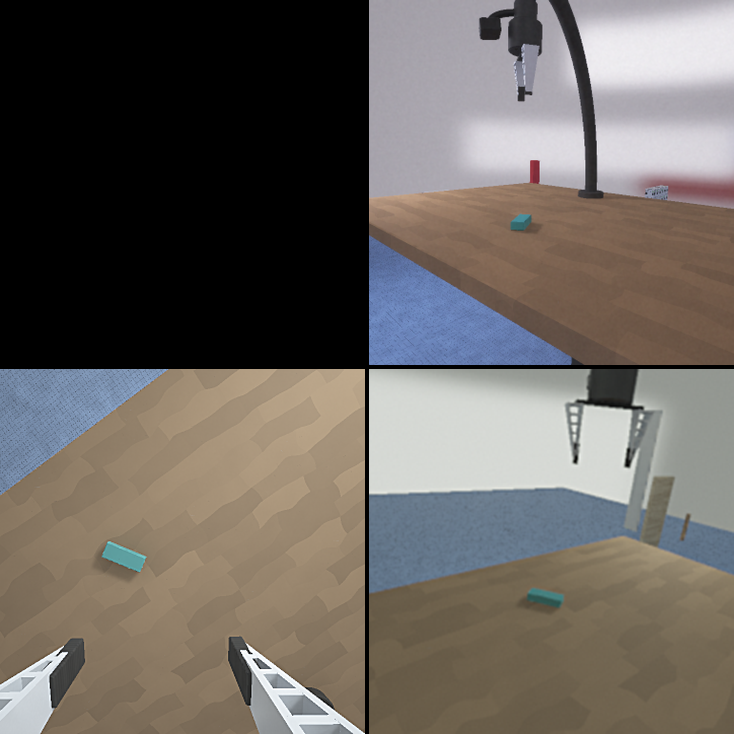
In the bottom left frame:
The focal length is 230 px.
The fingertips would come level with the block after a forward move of 250 mm.
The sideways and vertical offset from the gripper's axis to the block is 72 mm to the left and 16 mm up.
